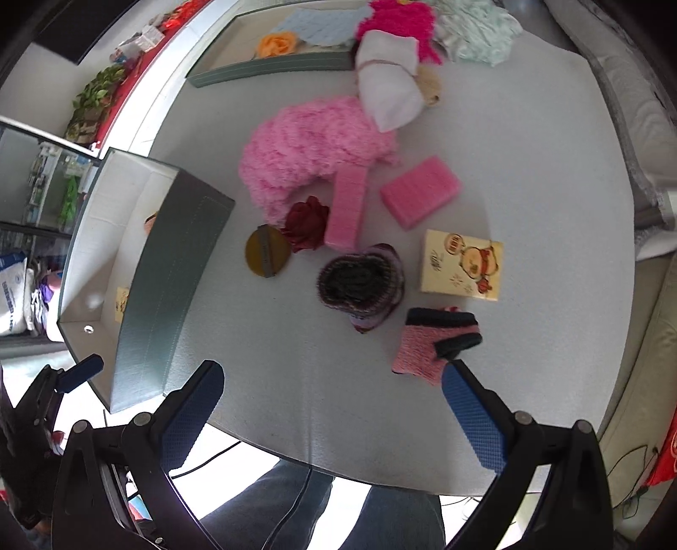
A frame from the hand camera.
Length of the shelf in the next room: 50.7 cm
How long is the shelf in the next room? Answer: The shelf in the next room is 50.7 cm long.
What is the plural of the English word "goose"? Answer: Geese
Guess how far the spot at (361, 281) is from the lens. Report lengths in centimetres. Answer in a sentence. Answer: The camera is 18.0 cm from the spot at (361, 281).
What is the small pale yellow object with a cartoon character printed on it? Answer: It looks like a small box with a cartoon printed on top.
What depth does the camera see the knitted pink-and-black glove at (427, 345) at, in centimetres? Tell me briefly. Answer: About 18.7 cm from the camera.
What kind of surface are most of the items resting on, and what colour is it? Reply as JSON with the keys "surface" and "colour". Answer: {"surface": "table", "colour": "grey"}
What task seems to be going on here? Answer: A gripper seems to be picking up or sorting assorted small items.
